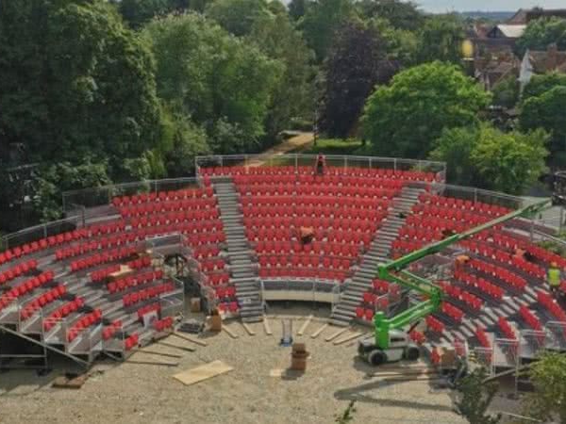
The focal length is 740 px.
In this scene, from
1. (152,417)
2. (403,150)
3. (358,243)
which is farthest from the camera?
(403,150)

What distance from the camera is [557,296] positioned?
24.8m

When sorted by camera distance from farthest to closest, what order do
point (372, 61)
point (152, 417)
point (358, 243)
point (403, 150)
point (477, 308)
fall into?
1. point (372, 61)
2. point (403, 150)
3. point (358, 243)
4. point (477, 308)
5. point (152, 417)

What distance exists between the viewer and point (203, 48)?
47.7 meters

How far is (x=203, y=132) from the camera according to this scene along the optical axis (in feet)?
145

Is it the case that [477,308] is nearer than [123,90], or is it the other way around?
[477,308]

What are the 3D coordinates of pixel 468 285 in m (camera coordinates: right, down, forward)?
(7.06, 2.82, 27.72)

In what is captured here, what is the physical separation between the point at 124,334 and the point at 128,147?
10335mm

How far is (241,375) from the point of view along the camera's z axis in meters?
24.4

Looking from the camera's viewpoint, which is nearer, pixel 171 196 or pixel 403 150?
pixel 171 196

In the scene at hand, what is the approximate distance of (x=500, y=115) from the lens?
6087cm

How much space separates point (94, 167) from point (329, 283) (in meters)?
11.1

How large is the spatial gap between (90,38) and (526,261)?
19.8m

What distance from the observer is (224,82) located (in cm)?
5073

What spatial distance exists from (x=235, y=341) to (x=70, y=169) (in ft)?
33.9

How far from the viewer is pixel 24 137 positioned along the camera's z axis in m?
30.6

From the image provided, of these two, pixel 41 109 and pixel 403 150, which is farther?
pixel 403 150

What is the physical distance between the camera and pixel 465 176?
38.0 m

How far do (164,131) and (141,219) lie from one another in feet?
23.3

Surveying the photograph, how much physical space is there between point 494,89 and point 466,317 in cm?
4788

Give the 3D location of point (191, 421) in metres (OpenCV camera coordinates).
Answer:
(-2.67, 6.11, 21.58)

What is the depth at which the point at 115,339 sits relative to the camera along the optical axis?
26.0 m

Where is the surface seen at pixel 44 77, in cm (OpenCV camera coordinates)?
(-980, -554, 3084)
